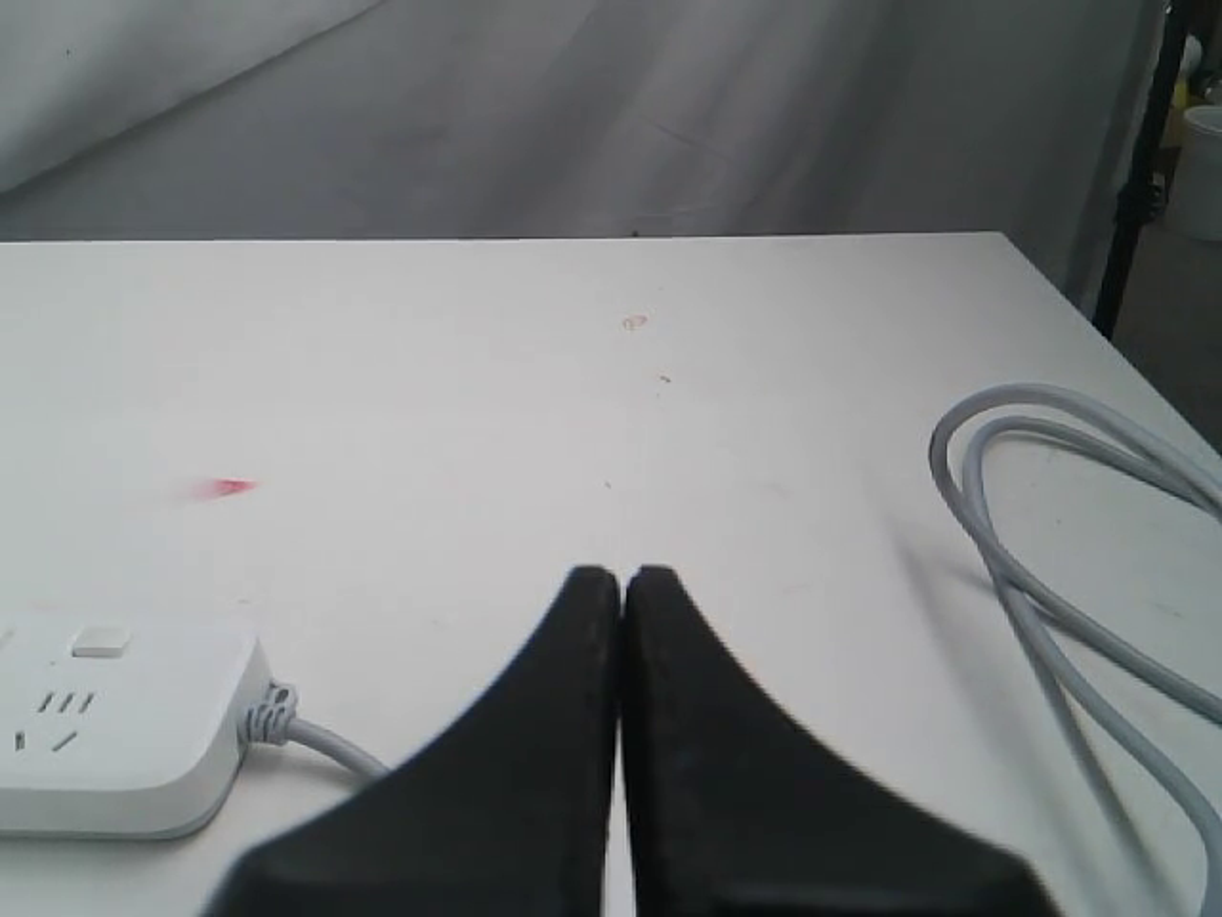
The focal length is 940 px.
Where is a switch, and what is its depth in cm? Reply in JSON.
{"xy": [96, 640], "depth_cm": 31.6}
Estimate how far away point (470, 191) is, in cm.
93.9
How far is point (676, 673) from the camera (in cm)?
8.8
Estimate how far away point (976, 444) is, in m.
0.456
